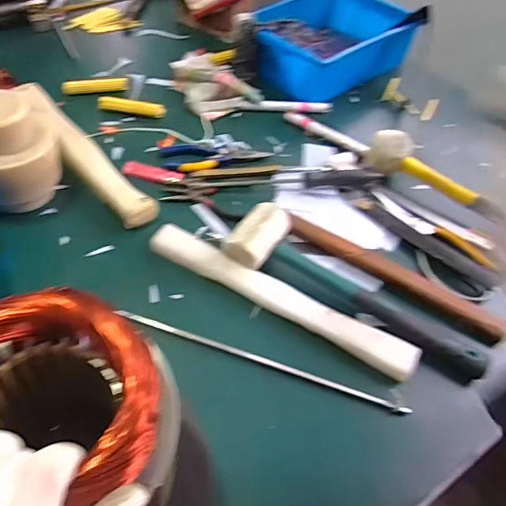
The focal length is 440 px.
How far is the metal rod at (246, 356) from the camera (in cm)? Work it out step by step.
Edge pixels: (116, 311), (410, 413)
Actual size ≈ 30.8 cm
Size in pixels = √((410 - 116)² + (413 - 311)²) = 311 px
Depth = focal length × actual size / size in pixels = 440 × 30.8 / 311 = 43.6 cm
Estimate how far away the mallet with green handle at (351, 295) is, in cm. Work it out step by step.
Edge pixels: (236, 225), (488, 357)
Actual size ≈ 30.1 cm
Size in pixels = √((488 - 236)² + (357 - 225)²) = 284 px
Depth = focal length × actual size / size in pixels = 440 × 30.1 / 284 = 46.6 cm
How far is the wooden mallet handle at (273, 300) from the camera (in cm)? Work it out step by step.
Edge pixels: (152, 235), (415, 369)
Actual size ≈ 31.6 cm
Size in pixels = √((415 - 152)² + (369 - 235)²) = 295 px
Depth = focal length × actual size / size in pixels = 440 × 31.6 / 295 = 47.1 cm
